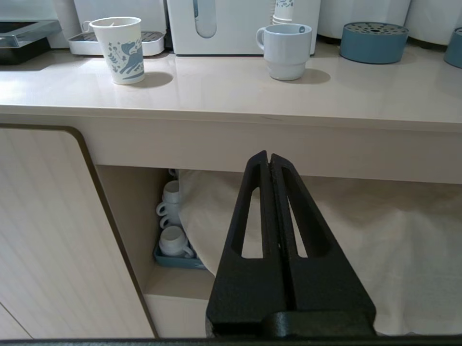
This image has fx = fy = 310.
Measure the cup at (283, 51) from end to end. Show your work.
Real size ≈ 9.5 cm
Edges: (283, 24), (283, 80)
Apparent size = 80 − 24 = 56 px
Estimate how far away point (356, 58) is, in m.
0.599
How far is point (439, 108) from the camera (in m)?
0.436
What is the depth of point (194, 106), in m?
0.443
